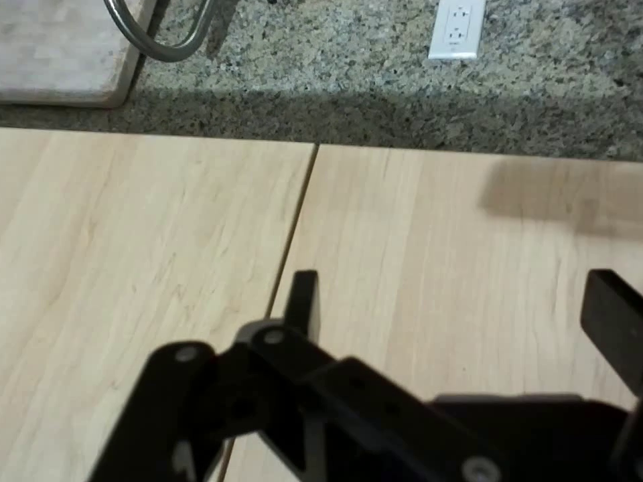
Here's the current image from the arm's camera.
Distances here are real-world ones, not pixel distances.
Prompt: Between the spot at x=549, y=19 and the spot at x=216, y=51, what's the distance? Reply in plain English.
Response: In the real scene, the spot at x=549, y=19 and the spot at x=216, y=51 are separated by 546mm, point to point.

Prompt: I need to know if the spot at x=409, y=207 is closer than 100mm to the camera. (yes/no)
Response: No

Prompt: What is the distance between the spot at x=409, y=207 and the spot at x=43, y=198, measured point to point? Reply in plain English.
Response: The vector from the spot at x=409, y=207 to the spot at x=43, y=198 has a length of 296mm.

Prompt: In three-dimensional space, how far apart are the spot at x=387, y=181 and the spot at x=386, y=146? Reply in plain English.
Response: Going straight from the spot at x=387, y=181 to the spot at x=386, y=146 covers 393mm.

